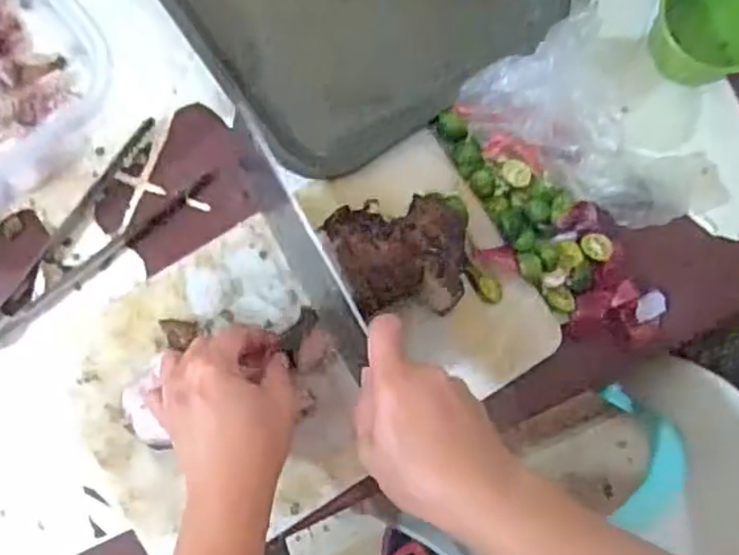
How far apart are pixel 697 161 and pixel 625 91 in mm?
76

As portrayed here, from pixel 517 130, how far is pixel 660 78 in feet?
0.454

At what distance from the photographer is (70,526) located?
1.627ft

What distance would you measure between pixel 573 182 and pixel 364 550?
2.597 feet

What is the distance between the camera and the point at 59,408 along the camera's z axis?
1.652 feet

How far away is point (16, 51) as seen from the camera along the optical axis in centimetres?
55.3

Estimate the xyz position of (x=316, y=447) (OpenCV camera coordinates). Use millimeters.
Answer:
(-37, 118, 513)

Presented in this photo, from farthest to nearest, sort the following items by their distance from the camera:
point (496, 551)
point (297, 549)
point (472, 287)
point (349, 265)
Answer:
point (297, 549) → point (472, 287) → point (349, 265) → point (496, 551)

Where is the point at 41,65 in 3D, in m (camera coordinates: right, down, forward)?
(-0.232, -0.149, 0.548)

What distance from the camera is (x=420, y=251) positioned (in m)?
0.503

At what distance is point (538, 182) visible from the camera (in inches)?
21.87

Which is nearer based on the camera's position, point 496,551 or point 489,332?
point 496,551

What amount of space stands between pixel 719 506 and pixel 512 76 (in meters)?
0.316

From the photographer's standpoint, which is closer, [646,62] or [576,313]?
[576,313]

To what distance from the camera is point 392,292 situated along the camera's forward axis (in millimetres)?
503

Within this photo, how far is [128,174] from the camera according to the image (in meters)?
0.550

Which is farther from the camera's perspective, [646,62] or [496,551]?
[646,62]

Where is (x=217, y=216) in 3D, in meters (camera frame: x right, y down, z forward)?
(-0.110, -0.043, 0.550)

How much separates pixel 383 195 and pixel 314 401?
0.510ft

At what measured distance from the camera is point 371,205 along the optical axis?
0.527 meters

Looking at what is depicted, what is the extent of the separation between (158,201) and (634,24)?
0.385m

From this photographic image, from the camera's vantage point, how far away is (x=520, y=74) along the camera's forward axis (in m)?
0.537

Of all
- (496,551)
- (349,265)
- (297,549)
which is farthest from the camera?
(297,549)
